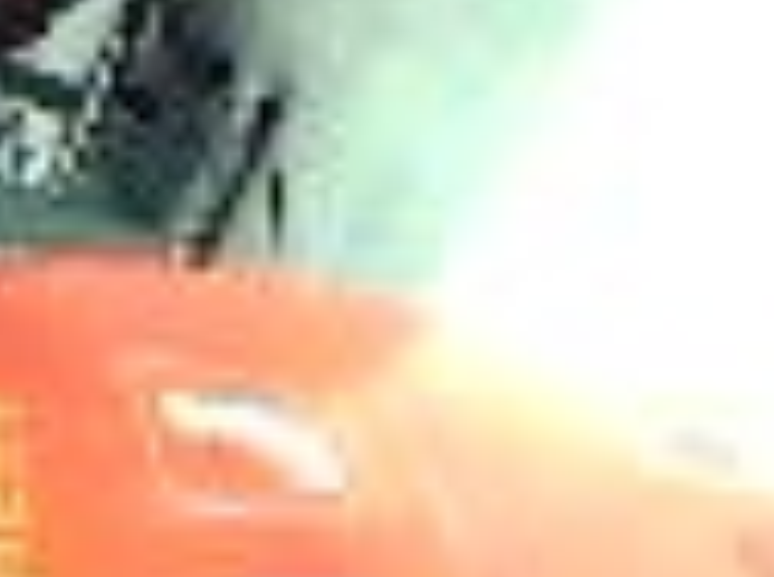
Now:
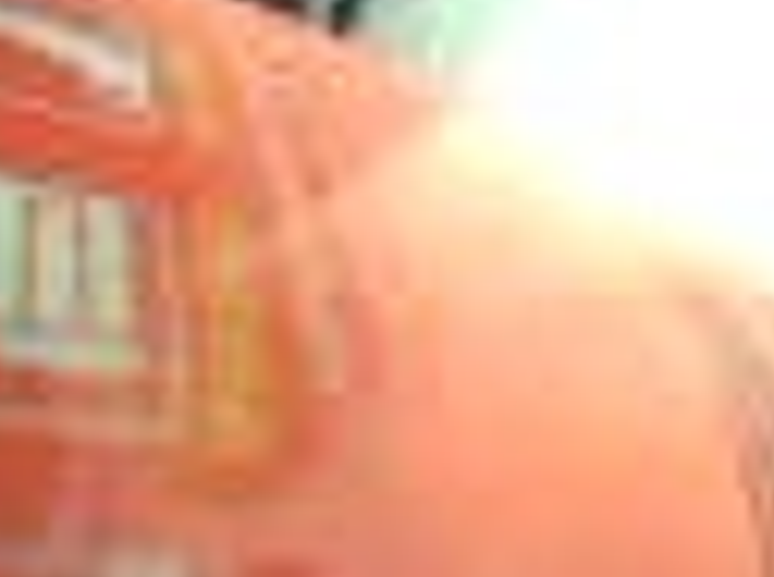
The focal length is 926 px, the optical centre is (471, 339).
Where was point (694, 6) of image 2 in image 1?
[669, 198]
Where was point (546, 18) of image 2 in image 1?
[520, 199]
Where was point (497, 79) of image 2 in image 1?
[473, 256]
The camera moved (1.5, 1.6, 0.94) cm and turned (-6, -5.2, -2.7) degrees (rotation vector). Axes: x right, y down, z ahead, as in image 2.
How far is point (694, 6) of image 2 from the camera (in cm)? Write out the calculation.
Same point in image 1: (669, 198)
Lens distortion: too large to triangulate
Depth by eye: about 15.2 cm
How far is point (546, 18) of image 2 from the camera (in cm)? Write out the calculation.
Same point in image 1: (520, 199)
Lens distortion: too large to triangulate
Depth by eye: about 18.6 cm
